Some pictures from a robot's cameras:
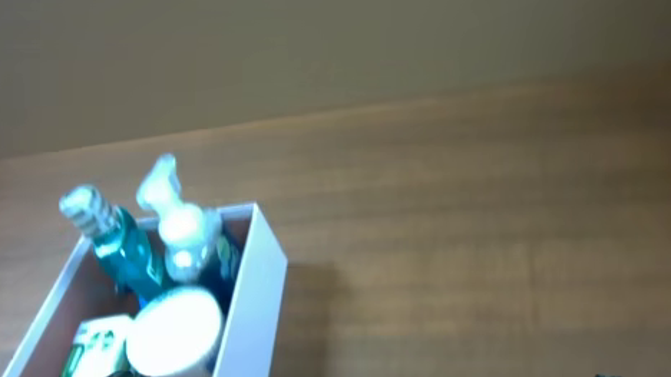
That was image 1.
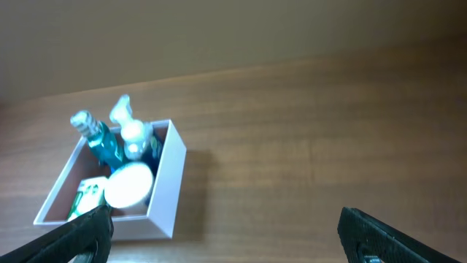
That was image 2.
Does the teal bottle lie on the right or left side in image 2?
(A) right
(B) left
(B) left
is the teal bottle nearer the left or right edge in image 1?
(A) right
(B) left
(B) left
